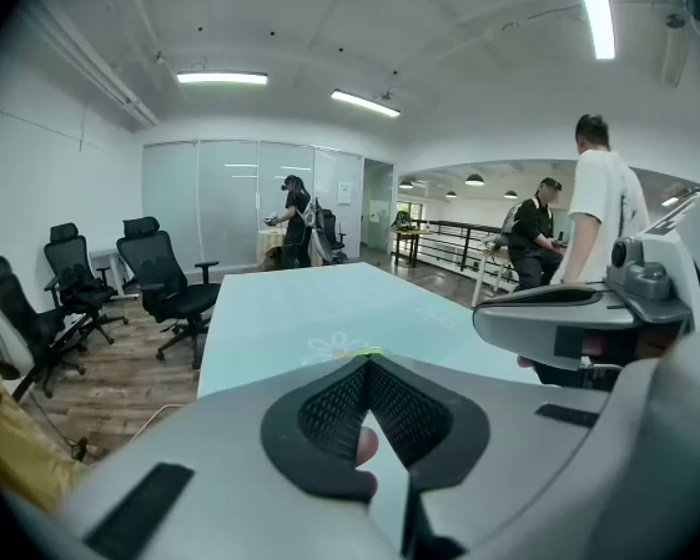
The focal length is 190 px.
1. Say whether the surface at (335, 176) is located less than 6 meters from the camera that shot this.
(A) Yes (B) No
A
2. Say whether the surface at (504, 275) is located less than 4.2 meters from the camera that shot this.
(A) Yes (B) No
A
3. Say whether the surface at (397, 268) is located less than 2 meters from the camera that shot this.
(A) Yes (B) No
B
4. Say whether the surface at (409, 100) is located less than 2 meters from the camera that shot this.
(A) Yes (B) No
B
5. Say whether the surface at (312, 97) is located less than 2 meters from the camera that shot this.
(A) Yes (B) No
B
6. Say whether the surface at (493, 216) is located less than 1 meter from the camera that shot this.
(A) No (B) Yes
A
